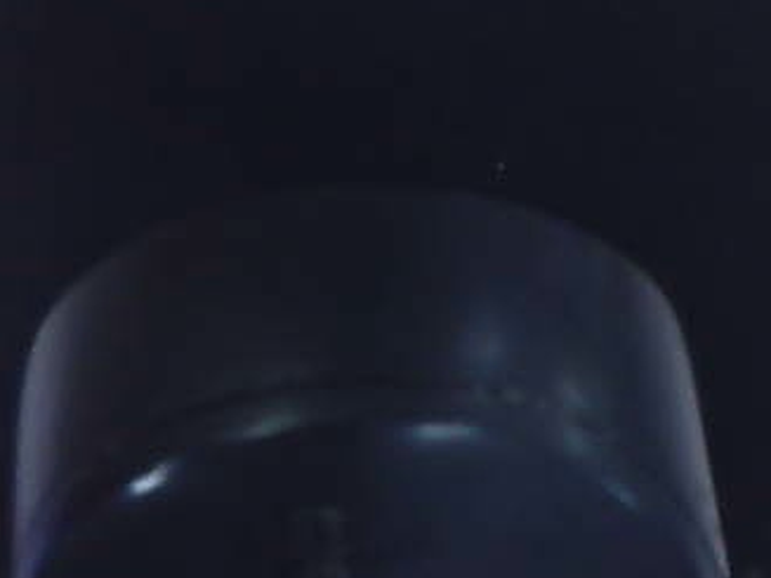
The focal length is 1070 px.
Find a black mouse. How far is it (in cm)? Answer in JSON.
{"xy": [359, 489], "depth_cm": 7.7}
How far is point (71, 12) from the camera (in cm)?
17.1
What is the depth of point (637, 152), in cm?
19.0
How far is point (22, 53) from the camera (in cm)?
17.1
